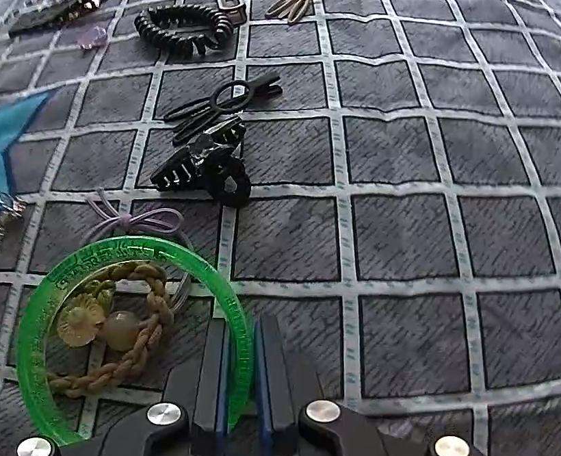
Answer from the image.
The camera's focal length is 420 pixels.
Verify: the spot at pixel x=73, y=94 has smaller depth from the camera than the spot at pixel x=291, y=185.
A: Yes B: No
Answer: B
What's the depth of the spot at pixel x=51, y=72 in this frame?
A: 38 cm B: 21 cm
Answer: B
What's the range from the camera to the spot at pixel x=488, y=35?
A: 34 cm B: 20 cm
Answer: B
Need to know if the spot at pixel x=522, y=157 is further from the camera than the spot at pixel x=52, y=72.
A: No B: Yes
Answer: A
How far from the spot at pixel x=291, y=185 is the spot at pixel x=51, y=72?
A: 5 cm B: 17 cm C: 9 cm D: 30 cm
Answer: B
